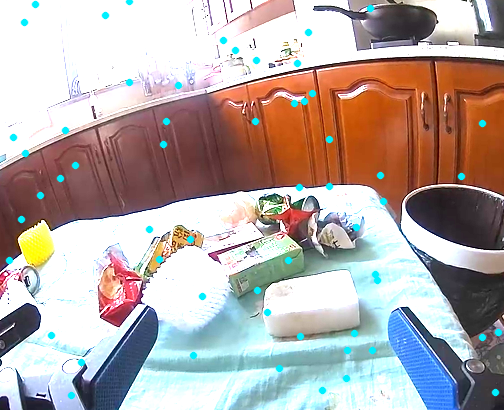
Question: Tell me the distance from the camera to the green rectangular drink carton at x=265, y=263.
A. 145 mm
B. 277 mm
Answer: B

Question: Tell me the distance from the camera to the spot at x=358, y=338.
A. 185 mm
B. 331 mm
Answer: A

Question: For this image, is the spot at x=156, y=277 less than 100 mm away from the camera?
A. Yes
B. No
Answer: B

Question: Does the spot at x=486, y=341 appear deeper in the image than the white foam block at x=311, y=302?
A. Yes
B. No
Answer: A

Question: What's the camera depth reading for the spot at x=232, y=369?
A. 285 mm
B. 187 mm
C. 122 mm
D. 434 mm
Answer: B

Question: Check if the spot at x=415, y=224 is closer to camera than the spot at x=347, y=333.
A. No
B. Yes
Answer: A

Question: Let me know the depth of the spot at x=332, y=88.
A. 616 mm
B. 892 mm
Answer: B

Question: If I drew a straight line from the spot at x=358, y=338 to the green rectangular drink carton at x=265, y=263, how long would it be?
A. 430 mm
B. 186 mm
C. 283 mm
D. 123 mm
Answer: D

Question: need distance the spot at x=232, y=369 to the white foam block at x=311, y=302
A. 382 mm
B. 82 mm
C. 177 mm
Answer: B

